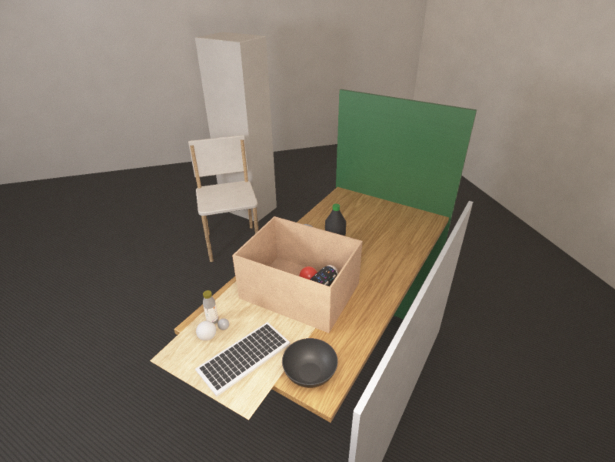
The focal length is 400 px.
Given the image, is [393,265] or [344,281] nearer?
[344,281]

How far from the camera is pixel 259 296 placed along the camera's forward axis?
4.997 ft

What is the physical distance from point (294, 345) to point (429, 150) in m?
1.194

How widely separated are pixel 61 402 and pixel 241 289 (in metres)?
1.416

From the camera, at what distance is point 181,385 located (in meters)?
2.228

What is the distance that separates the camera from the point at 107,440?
1975 mm

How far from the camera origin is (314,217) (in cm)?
209.1

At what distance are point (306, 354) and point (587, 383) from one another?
6.058 ft

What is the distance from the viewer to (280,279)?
1.416 m

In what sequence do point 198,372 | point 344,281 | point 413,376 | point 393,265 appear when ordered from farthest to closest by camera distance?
point 413,376, point 393,265, point 344,281, point 198,372

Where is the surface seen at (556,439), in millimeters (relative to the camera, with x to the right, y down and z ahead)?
(1234, 1031, 1961)

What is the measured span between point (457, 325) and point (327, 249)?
55.22 inches

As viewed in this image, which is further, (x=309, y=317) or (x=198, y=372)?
(x=309, y=317)

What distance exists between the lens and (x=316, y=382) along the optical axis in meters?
1.272

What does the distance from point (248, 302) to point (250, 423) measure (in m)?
0.850

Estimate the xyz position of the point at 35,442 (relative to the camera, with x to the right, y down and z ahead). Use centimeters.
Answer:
(-135.5, 105.2, 197.1)

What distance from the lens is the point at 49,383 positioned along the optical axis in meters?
2.248

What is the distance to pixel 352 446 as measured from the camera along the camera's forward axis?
117.6cm

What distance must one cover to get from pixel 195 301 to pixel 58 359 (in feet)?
2.824

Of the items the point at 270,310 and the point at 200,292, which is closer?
the point at 270,310

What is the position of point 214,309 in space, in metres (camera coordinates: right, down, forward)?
(-0.342, 0.286, 1.447)

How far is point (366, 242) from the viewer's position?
190.1 centimetres

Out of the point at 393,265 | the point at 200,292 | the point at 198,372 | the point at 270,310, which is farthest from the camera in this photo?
the point at 200,292
